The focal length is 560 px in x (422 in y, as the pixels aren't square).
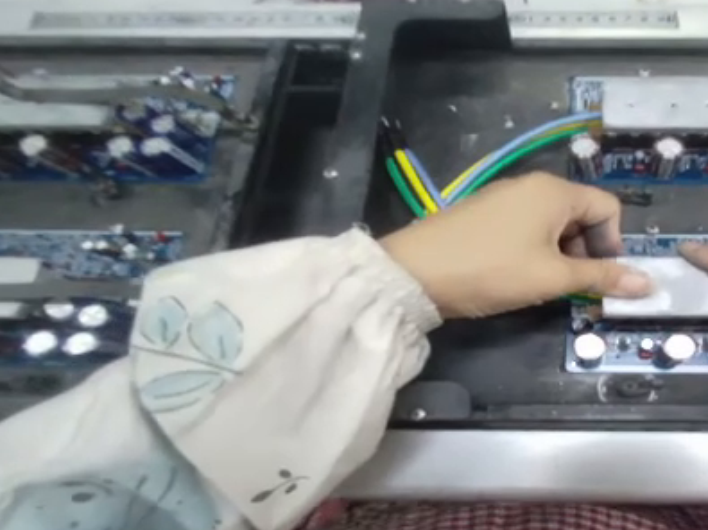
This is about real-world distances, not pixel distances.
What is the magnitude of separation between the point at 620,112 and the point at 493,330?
15.8 centimetres

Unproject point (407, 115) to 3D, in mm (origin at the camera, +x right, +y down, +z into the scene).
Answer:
(32, -113, 343)

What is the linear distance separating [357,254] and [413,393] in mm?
76

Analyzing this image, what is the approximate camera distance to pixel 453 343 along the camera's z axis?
0.901 feet

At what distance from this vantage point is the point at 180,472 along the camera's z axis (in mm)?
200

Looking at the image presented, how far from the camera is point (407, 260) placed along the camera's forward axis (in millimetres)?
202

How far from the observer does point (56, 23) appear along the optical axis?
0.451m

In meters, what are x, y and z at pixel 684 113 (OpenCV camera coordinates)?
(0.158, -0.103, 0.250)

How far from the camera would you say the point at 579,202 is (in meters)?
0.214

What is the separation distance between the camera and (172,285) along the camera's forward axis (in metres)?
0.222

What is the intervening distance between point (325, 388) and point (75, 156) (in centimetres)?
26.4

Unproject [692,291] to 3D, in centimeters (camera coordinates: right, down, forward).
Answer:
(13.9, 1.4, 20.8)

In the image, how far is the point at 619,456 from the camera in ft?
0.908

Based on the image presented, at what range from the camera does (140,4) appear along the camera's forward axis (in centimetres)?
49.4

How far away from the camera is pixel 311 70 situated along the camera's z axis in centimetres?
40.9
